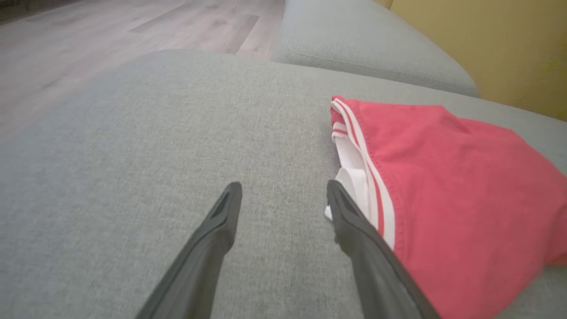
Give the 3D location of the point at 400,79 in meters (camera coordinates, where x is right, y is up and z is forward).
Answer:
(0.292, 0.224, 0.533)

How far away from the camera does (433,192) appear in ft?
0.50

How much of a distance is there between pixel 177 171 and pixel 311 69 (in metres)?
0.28

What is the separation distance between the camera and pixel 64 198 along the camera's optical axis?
149 millimetres

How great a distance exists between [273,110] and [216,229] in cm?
18.5

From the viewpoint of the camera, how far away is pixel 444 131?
0.567 feet

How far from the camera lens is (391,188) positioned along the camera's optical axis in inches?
5.92

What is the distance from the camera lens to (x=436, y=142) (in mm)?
167

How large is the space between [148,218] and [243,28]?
6.434 feet

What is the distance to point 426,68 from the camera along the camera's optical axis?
54.0 centimetres

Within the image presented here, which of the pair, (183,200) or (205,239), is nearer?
(205,239)

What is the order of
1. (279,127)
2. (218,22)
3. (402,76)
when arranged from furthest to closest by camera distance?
(218,22), (402,76), (279,127)

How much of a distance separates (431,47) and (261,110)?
70.8 centimetres

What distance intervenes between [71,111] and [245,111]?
18.2cm

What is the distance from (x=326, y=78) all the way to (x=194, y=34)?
151.4 centimetres

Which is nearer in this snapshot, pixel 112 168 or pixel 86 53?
pixel 112 168

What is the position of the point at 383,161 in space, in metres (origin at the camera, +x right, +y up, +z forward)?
(0.078, 0.006, 0.167)

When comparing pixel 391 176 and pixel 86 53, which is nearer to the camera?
pixel 391 176

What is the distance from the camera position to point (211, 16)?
71.25 inches

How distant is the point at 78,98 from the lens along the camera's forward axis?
0.776 feet

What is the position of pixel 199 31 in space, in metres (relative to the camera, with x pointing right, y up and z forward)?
(-0.586, 0.966, 1.493)

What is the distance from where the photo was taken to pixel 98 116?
21.3 centimetres

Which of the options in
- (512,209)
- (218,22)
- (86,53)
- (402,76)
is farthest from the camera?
(218,22)
